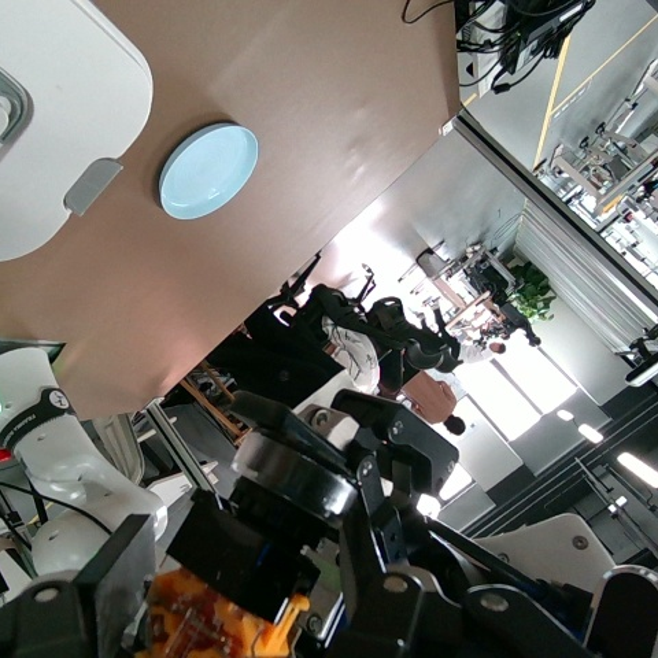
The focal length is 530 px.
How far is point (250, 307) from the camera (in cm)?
150.4
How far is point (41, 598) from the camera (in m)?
0.111
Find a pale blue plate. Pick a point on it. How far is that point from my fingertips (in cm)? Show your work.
Where the fingertips would meet: at (245, 535), depth ≈ 16.4 cm
Pale blue plate: at (211, 165), depth ≈ 85.1 cm
Forward = object depth - fingertip depth = 85.1 - 16.4 = 68.7 cm
Right of the fingertips ≈ -9.7 cm
Down from the fingertips ≈ -33.4 cm
Total distance = √(forward² + right² + down²) = √(68.7² + (-9.7)² + (-33.4)²) = 77.0 cm
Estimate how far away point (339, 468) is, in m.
0.170
